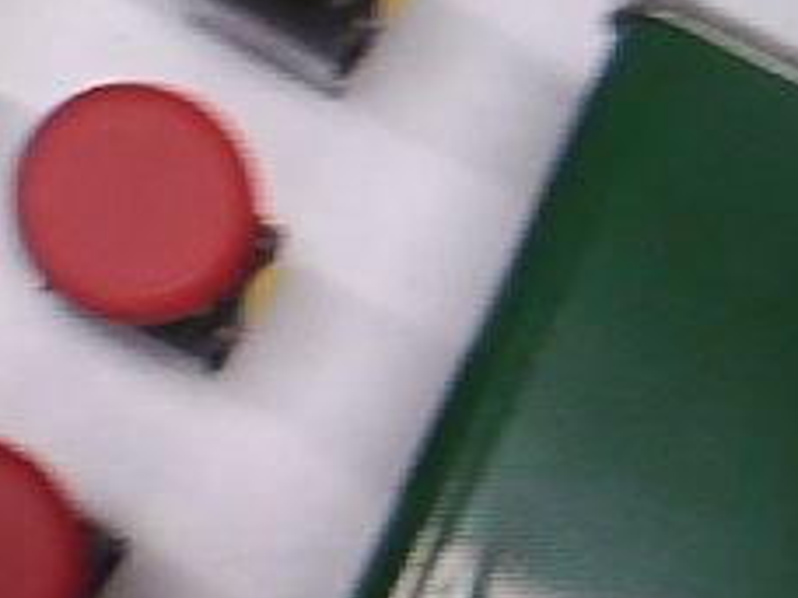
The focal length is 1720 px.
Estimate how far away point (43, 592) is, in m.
0.25
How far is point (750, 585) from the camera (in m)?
0.26
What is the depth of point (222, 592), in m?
0.32
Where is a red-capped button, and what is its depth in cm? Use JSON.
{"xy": [134, 194], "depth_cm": 26.2}
